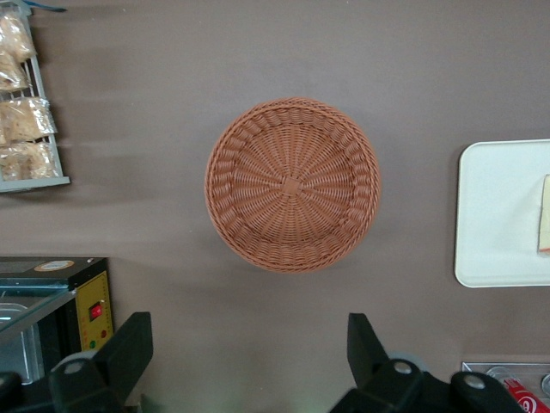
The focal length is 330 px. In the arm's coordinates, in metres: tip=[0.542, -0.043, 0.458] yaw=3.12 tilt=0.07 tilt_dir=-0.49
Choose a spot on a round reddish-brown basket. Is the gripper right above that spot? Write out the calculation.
Round reddish-brown basket: at (293, 184)
Where the gripper would land: (285, 207)
Error right in the image ≈ 0.015 m
Error up in the image ≈ 0.040 m
Image right, in the arm's axes = (cos(yaw), sin(yaw)) = (cos(3.12), sin(3.12)) = (-1.000, 0.022)
Image up, in the arm's axes = (-sin(yaw), cos(yaw)) = (-0.022, -1.000)
Move = error right × image right + error up × image up = 0.015 × (-1.000, 0.022) + 0.040 × (-0.022, -1.000) = (-0.016, -0.040) m
Goal = tip + move = (0.542, -0.043) + (-0.016, -0.040) = (0.526, -0.083) m
Length of the move = √((-0.016)² + (-0.040)²) = 0.043 m
Lined up (within 0.02 m)? 0.043 ≥ 0.02, so no
